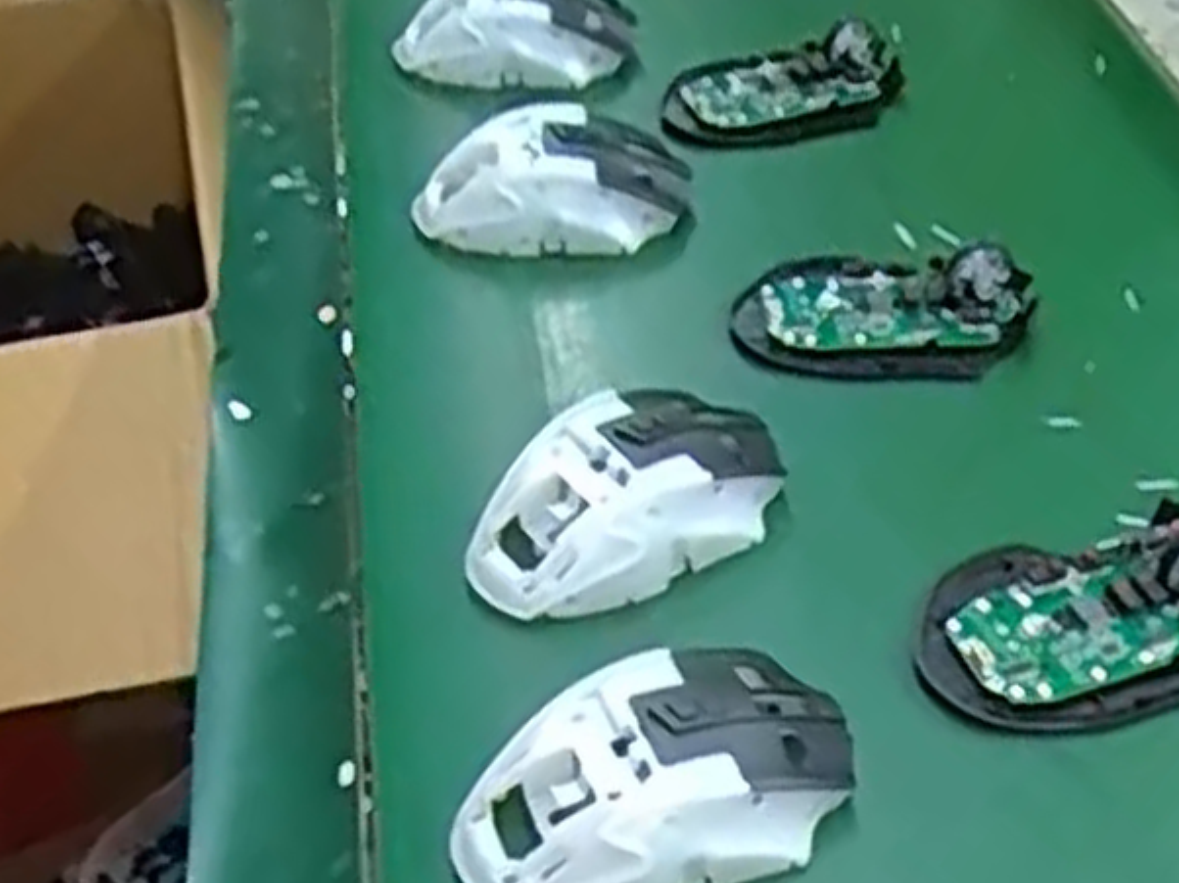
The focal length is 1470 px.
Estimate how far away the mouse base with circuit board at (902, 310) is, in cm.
58.1
